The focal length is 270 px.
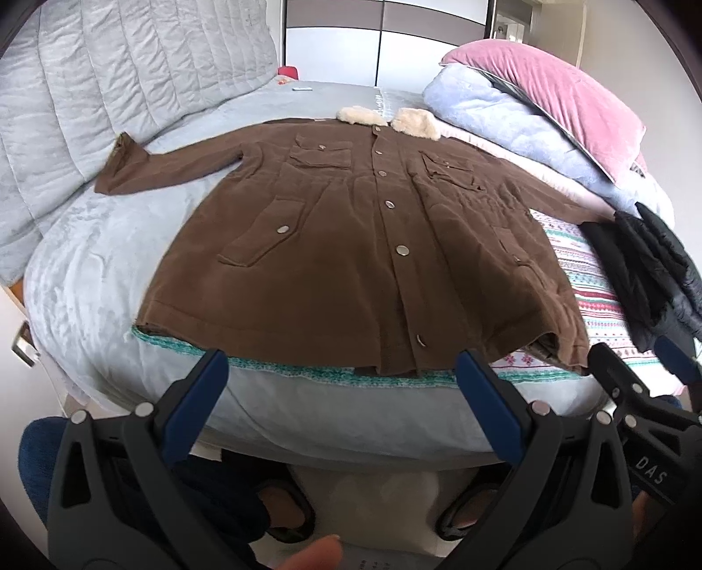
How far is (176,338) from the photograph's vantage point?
0.227 metres

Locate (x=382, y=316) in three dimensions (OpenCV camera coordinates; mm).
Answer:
(37, 30, 242)

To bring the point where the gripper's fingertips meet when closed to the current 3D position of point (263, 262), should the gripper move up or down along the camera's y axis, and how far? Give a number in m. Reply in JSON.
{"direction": "up", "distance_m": 0.057}

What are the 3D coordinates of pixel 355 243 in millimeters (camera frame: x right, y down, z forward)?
(15, -44, 297)

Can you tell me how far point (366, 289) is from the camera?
258 millimetres

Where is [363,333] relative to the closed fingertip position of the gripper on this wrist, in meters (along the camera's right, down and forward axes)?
(0.019, 0.007, 0.096)

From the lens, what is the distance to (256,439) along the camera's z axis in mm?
218

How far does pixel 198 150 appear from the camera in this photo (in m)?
0.482

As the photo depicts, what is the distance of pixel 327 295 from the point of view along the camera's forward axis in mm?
249

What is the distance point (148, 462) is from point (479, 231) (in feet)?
1.331

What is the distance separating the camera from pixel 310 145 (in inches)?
20.11

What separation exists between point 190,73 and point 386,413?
0.986 m

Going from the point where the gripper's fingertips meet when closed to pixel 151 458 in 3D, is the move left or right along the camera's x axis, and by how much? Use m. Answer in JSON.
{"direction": "left", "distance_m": 0.049}

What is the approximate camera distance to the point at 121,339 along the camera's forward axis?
23.1 centimetres

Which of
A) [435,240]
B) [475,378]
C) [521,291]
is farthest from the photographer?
[435,240]

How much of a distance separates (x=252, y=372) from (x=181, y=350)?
0.252ft

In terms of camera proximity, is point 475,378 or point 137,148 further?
point 137,148

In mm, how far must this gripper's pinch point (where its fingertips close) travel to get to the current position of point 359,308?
114

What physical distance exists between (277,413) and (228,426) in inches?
2.24

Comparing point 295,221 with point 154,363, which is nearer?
point 154,363

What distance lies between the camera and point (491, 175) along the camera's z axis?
51.4 centimetres

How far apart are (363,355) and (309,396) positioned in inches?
2.33

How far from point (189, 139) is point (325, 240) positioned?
1.986 ft

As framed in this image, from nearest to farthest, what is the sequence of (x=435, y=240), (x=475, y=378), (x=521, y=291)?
1. (x=475, y=378)
2. (x=521, y=291)
3. (x=435, y=240)

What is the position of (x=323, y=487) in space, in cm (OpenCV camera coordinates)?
(-3.8, 43.2, 45.2)

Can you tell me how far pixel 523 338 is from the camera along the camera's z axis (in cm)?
19.5
